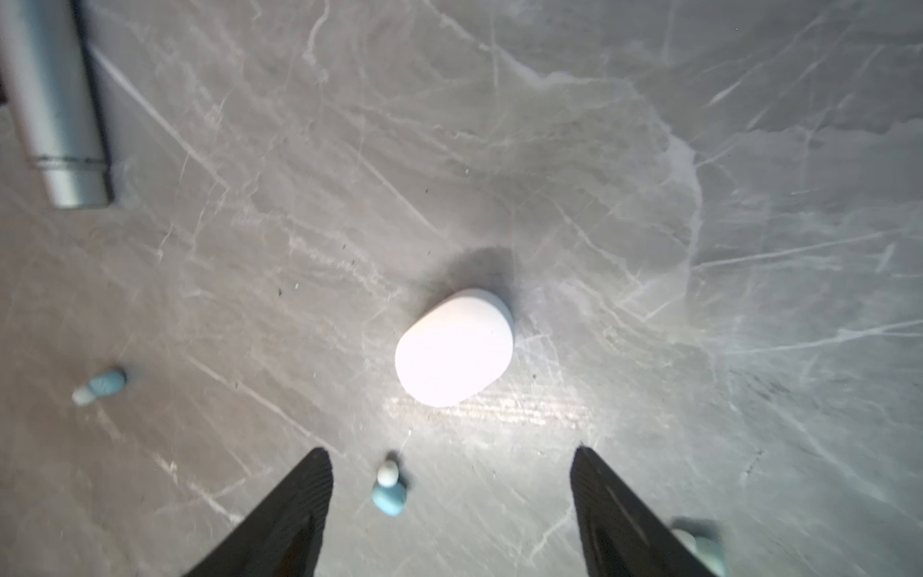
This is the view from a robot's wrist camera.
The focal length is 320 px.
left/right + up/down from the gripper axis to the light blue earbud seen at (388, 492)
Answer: 34 millimetres to the left and 98 millimetres down.
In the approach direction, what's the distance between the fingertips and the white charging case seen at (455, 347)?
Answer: 54 millimetres.
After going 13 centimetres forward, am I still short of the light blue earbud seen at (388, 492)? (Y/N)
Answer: N.
